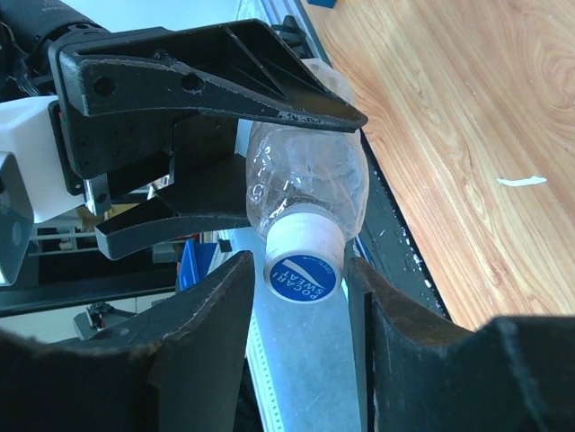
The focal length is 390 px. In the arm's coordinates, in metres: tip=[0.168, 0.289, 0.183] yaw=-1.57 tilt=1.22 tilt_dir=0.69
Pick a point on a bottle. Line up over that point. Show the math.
Bottle: pixel (306, 164)
Where the gripper would land: (552, 233)
Offset right in the picture: about -0.018 m
Offset up in the picture: about 0.038 m
Picture right, in the arm's axes = (cos(yaw), sin(yaw)) = (cos(-1.57), sin(-1.57)) = (0.001, -1.000)
Picture up, in the arm's axes = (-sin(yaw), cos(yaw)) = (1.000, 0.001)
Move = offset right * picture right + offset up * picture up = -0.018 * (0.001, -1.000) + 0.038 * (1.000, 0.001) = (0.038, 0.018) m
New position = tip + move = (0.168, 0.289) + (0.038, 0.018) = (0.206, 0.307) m
Length of the move = sqrt(0.038^2 + 0.018^2) = 0.042 m
Lined up to begin with (within 0.02 m)? 0.042 >= 0.02, so no
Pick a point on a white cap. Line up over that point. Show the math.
White cap: pixel (304, 238)
Where the gripper would land: (552, 233)
Offset right in the picture: about 0.010 m (measured parallel to the ground, though from here the point appears left of the landing spot)
Offset up in the picture: about 0.010 m
Picture right, in the arm's axes = (cos(yaw), sin(yaw)) = (cos(-1.57), sin(-1.57)) = (0.001, -1.000)
Picture up, in the arm's axes = (-sin(yaw), cos(yaw)) = (1.000, 0.001)
Move = offset right * picture right + offset up * picture up = 0.010 * (0.001, -1.000) + 0.010 * (1.000, 0.001) = (0.010, -0.010) m
New position = tip + move = (0.168, 0.289) + (0.010, -0.010) = (0.178, 0.279) m
Length of the move = sqrt(0.010^2 + (-0.010)^2) = 0.014 m
Lined up to begin with (within 0.02 m)? 0.014 < 0.02, so yes
